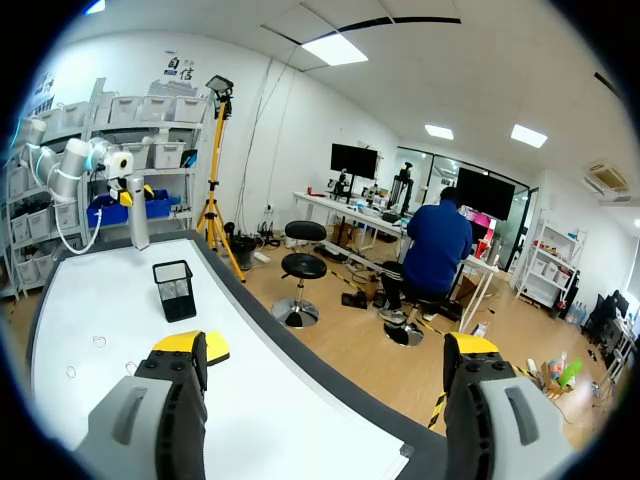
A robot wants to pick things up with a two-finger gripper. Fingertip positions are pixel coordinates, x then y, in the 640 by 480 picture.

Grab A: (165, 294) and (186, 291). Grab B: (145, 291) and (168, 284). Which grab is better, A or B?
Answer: B

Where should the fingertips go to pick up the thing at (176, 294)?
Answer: [[154, 295], [197, 290]]

